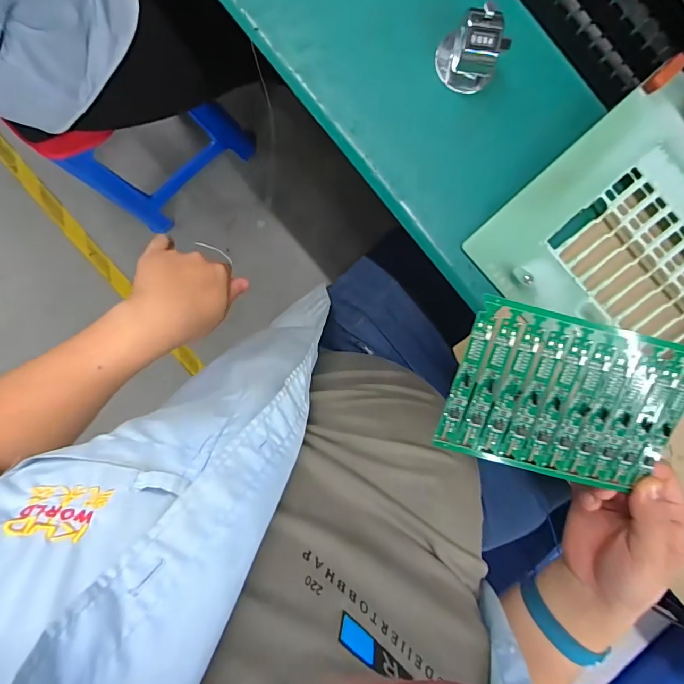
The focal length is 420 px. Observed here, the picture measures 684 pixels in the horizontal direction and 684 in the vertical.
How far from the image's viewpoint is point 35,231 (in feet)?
4.132

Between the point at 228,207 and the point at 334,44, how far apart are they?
78.0cm

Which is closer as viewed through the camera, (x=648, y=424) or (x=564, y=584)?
(x=648, y=424)

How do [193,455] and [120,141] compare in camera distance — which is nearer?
[193,455]

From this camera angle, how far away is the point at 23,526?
0.195 m

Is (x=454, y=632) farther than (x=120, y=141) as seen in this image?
No

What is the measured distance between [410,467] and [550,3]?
0.406 m

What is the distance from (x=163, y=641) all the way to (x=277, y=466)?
98mm

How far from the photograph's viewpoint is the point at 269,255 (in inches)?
42.92

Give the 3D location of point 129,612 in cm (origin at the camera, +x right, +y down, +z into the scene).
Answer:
(-8.5, 10.8, 17.7)

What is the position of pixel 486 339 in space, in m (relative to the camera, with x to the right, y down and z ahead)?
(0.100, -0.002, 0.286)

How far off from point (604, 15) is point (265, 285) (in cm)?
89.6

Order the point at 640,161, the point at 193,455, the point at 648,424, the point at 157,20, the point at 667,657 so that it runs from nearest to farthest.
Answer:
1. the point at 193,455
2. the point at 648,424
3. the point at 640,161
4. the point at 157,20
5. the point at 667,657

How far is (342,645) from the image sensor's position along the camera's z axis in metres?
0.221

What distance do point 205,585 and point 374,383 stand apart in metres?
0.256

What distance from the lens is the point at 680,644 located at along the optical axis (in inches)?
35.99

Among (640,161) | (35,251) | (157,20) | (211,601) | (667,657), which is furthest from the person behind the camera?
(35,251)

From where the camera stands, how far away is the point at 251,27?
357 mm

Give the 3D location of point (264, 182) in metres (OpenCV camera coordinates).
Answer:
(-0.187, -0.393, 1.012)

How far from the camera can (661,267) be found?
0.360m

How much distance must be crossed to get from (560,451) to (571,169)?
0.237 meters

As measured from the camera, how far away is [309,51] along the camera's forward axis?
1.183 feet

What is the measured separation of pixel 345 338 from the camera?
0.534 metres
